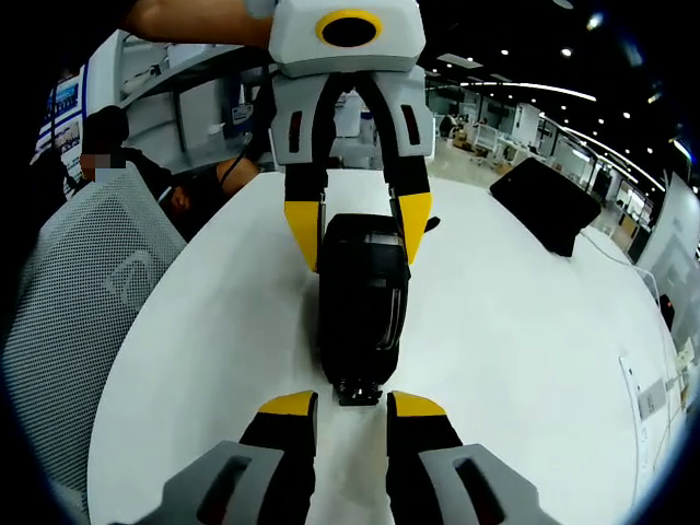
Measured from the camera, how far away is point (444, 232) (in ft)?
0.937

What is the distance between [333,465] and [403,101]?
0.216 metres

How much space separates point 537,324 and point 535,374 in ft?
0.202

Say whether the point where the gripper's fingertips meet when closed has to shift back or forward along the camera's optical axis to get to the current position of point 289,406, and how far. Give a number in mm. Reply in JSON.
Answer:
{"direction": "back", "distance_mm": 40}

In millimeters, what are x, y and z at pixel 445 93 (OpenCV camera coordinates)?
(2181, -4392, 3814)

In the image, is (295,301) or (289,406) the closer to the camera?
(289,406)

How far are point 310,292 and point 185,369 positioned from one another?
0.418ft

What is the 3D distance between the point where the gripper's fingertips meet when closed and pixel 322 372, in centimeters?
3.4

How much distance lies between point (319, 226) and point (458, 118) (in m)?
5.943

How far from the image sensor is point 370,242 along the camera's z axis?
0.109 metres

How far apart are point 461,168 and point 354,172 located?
3.477m

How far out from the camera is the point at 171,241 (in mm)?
237

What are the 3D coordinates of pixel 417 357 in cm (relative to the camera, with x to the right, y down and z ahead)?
(4.7, 5.7, 15.9)

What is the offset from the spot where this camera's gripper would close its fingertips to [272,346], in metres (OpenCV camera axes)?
(-0.064, -0.012, 0.035)

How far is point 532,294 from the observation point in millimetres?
209

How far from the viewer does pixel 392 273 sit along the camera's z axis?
10.4 centimetres

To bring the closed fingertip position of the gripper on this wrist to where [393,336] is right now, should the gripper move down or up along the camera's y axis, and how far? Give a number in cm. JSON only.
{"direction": "up", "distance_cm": 3.4}

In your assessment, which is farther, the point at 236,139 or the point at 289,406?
the point at 236,139

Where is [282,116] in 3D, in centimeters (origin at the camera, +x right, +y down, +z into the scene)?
(-4.2, -9.8, 10.9)

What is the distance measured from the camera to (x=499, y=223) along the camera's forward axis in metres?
0.324

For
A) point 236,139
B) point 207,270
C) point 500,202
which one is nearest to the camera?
point 207,270

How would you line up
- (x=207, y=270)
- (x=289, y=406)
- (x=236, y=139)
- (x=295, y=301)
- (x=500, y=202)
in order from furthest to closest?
(x=236, y=139)
(x=500, y=202)
(x=207, y=270)
(x=295, y=301)
(x=289, y=406)

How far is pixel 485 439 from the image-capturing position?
11.0cm

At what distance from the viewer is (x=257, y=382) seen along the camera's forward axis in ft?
0.454

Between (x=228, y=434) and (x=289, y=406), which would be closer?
(x=289, y=406)

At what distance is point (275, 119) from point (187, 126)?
6.792ft

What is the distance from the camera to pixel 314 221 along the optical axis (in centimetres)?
13.2
